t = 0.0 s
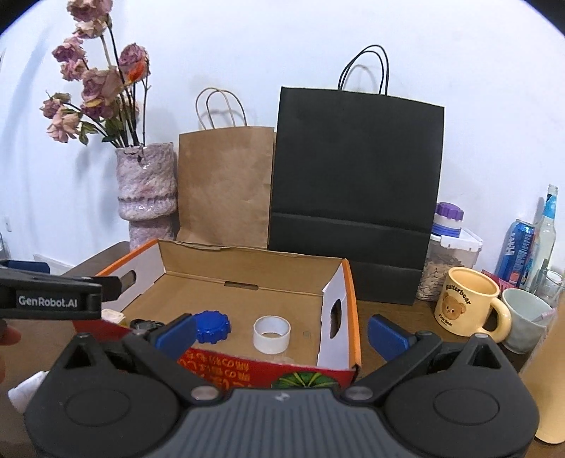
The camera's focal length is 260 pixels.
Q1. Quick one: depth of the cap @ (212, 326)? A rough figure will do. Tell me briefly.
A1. I'd say 31 centimetres.

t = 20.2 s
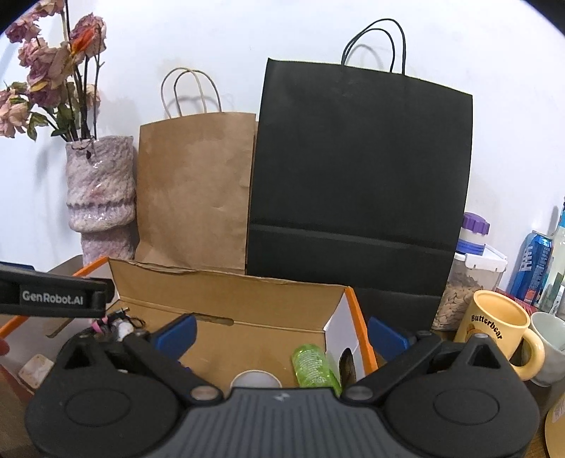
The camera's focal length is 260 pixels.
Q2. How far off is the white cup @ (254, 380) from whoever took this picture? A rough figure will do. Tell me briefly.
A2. I'd say 21 centimetres.

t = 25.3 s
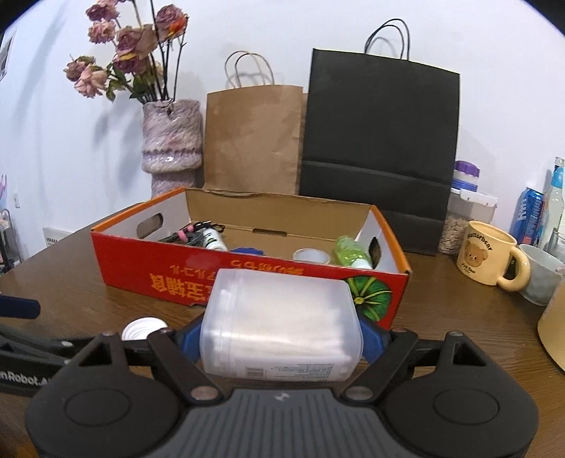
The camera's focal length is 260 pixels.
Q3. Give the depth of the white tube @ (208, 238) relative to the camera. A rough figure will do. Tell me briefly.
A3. 34 centimetres from the camera.

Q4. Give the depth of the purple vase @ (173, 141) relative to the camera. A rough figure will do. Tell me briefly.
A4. Around 44 centimetres.

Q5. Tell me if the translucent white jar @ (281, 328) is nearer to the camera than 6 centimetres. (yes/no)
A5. no

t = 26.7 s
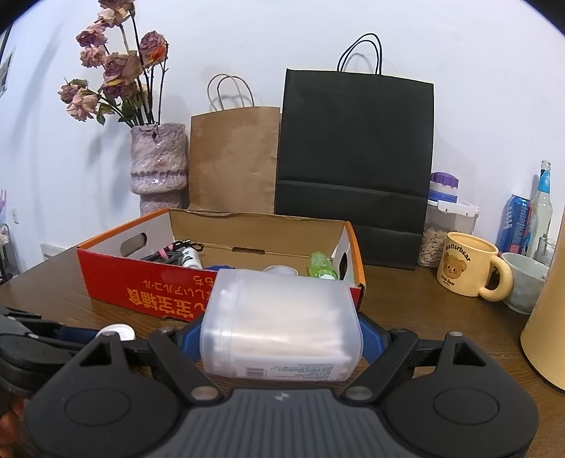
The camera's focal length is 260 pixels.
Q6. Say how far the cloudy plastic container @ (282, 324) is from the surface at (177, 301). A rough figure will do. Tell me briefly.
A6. 16 centimetres

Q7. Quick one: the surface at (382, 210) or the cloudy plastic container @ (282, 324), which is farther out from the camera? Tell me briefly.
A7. The surface at (382, 210) is the farther one.

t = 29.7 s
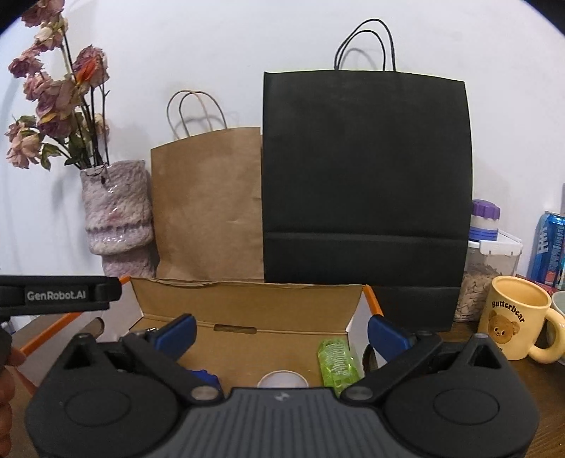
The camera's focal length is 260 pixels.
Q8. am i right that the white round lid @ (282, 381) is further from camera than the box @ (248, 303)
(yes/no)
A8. no

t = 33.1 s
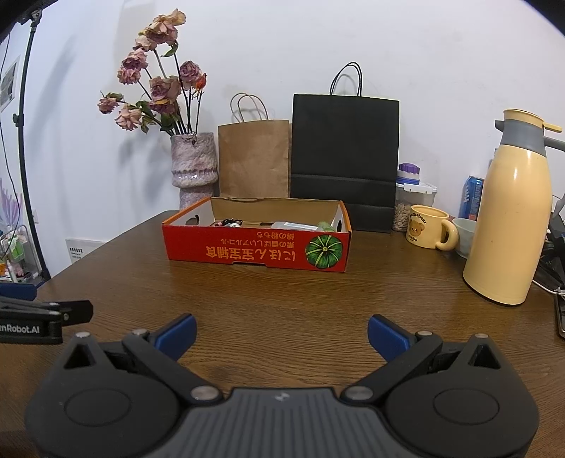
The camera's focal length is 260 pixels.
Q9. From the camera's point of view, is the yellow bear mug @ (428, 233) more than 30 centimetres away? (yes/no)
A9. yes

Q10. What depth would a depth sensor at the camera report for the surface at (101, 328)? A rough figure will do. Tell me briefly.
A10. Its depth is about 28 centimetres.

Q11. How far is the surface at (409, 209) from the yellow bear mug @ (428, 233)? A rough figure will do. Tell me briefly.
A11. About 10 centimetres apart.

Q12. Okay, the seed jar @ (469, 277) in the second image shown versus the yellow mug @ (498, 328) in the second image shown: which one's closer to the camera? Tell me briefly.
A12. The yellow mug is the nearer one.

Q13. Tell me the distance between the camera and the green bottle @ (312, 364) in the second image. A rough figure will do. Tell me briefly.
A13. 22 centimetres.

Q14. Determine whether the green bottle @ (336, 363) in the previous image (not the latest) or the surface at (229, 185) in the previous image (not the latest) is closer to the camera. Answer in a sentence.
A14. The green bottle @ (336, 363) in the previous image (not the latest) is the nearer one.

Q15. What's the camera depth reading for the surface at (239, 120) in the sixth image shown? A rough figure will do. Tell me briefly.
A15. 68 centimetres or so.

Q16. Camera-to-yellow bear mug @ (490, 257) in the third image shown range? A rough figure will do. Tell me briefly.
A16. It's 31 centimetres away.

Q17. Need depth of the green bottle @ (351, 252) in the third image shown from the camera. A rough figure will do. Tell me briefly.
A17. I'd estimate 31 centimetres.

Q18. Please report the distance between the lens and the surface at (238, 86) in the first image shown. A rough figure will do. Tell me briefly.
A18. Close to 44 centimetres.

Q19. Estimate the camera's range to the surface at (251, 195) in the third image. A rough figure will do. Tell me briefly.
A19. Somewhere near 43 centimetres.

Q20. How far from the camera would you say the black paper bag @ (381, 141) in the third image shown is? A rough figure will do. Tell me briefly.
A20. Its depth is about 37 centimetres.

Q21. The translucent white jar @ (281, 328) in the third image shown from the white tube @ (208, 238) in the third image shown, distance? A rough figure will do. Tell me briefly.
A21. Straight line: 25 centimetres.

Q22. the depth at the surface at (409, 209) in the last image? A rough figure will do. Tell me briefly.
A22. Approximately 59 centimetres.

